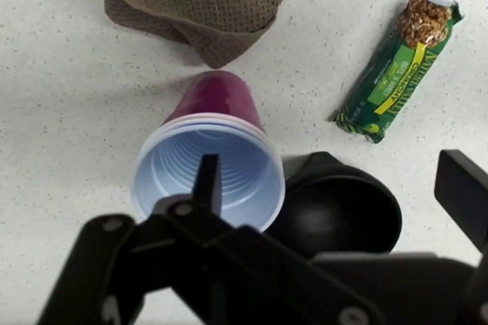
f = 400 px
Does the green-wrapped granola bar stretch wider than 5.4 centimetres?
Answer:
nope
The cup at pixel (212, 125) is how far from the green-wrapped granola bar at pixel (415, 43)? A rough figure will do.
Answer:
19 centimetres
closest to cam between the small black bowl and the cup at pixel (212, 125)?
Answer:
the cup
